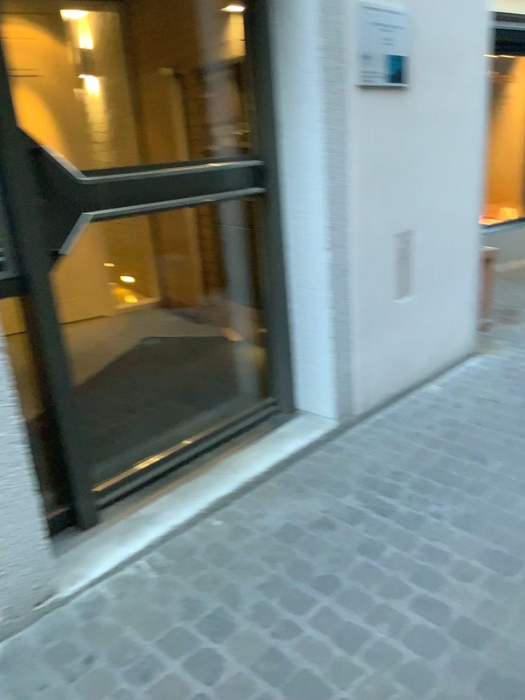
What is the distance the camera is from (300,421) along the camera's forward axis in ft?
8.61

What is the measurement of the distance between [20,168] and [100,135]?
3194mm

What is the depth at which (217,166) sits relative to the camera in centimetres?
223

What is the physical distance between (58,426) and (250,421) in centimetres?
95

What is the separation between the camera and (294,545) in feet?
6.30

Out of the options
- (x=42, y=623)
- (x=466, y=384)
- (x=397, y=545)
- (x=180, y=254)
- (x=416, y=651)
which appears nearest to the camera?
(x=416, y=651)

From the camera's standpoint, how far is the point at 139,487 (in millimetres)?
2162

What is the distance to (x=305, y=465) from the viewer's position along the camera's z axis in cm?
241

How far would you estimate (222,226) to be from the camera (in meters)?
3.82

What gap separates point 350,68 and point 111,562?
196cm

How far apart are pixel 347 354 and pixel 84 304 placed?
9.06ft

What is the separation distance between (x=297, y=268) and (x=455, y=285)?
4.07 feet

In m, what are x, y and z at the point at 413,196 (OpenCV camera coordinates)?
(0.72, -0.73, 2.80)

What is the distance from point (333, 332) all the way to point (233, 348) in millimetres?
1251

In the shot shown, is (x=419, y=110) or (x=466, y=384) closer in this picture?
(x=419, y=110)

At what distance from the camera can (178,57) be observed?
3.75 metres

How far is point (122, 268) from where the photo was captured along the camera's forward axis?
4.68 metres

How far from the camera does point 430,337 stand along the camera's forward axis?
3167 millimetres

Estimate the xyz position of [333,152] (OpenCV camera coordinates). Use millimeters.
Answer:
(277, -770, 2294)

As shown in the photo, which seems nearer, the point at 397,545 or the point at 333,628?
the point at 333,628

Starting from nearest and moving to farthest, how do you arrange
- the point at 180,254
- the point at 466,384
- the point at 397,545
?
the point at 397,545, the point at 466,384, the point at 180,254

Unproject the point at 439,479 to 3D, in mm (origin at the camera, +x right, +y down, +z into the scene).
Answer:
(672, 492, 2260)

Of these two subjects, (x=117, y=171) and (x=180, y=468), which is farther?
(x=180, y=468)
